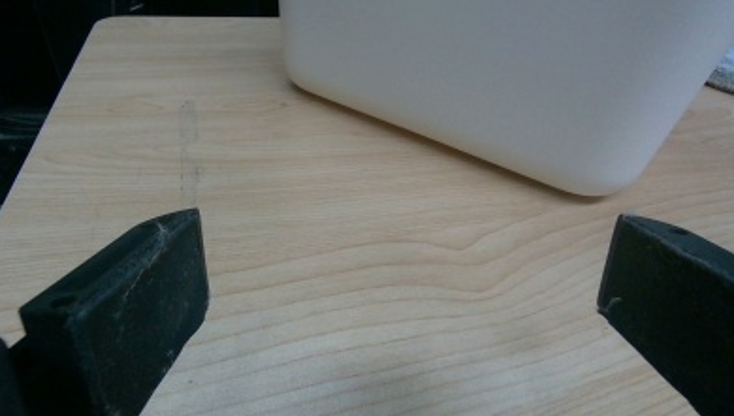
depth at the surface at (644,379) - 14.9 cm
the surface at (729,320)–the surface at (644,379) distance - 10.9 cm
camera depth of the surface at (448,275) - 18.0 cm
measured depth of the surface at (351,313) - 16.0 cm
